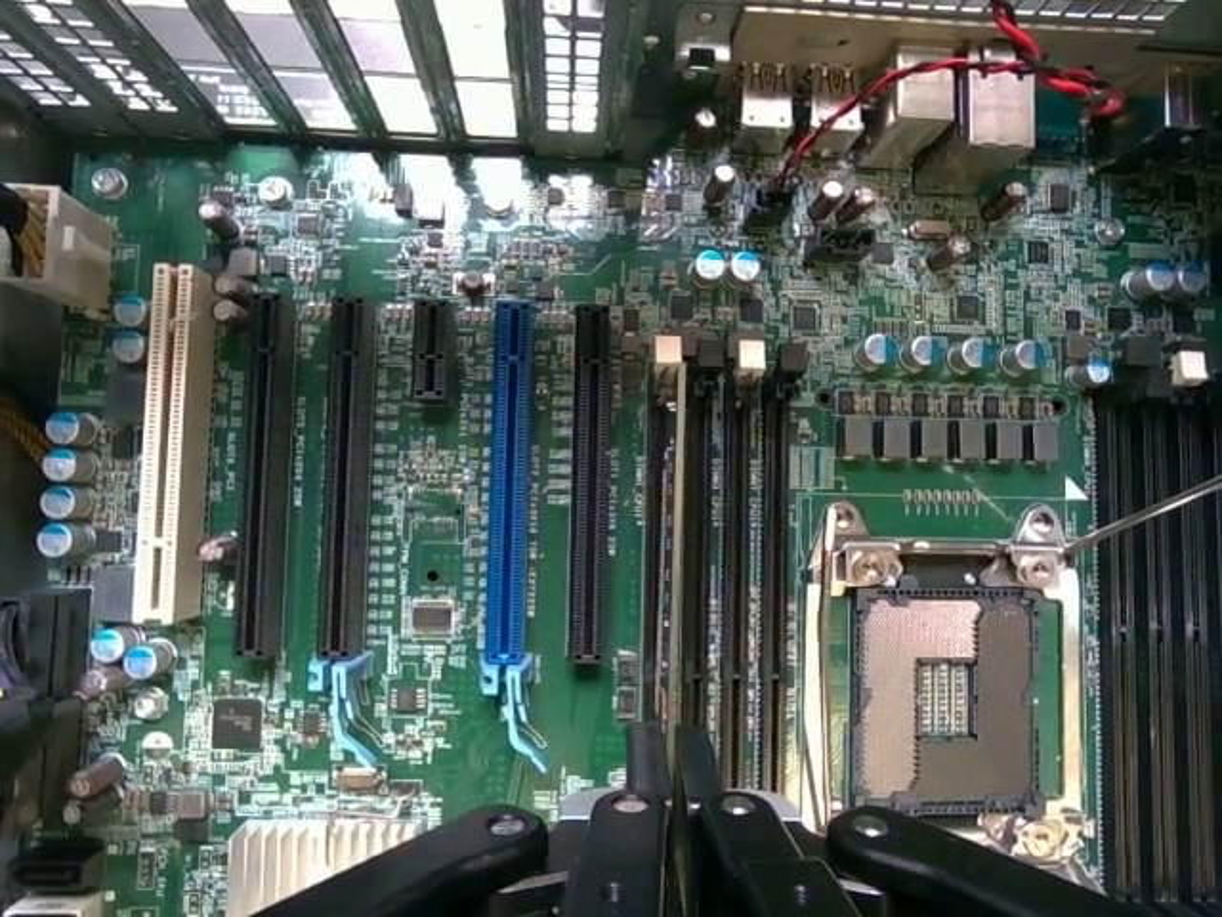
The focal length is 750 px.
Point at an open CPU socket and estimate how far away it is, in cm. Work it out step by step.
Location: (948, 698)
Opposite edges: (802, 676), (1082, 694)
Apparent span = √((1082 - 802)² + (694 - 676)²) = 281 px
Actual span ≈ 7.8 cm
Depth = focal length · actual span / apparent span = 750 · 7.8 / 281 = 20.8 cm
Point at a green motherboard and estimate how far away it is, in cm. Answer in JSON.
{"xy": [440, 495], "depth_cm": 19.6}
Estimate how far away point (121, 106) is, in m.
0.181
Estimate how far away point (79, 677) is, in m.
0.182
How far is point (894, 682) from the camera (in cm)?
19.8
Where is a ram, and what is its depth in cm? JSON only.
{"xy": [678, 575], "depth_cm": 19.5}
